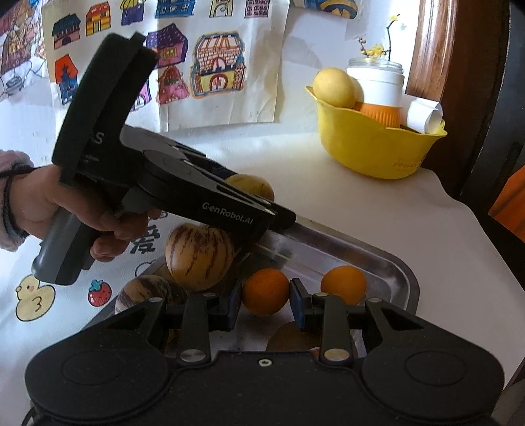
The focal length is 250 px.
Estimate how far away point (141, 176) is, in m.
0.111
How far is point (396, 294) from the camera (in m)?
0.180
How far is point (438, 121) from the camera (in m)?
0.265
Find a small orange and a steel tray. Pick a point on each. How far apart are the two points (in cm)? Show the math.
Small orange: pixel (265, 291), depth ≈ 13.3 cm
Steel tray: pixel (398, 272), depth ≈ 18.8 cm
Gap in the image plane ≈ 11.5 cm
Depth gap = 18.8 − 13.3 = 5.5 cm
Distance = √(gap in the image plane² + depth gap²) = √(11.5² + 5.5²) = 12.7 cm
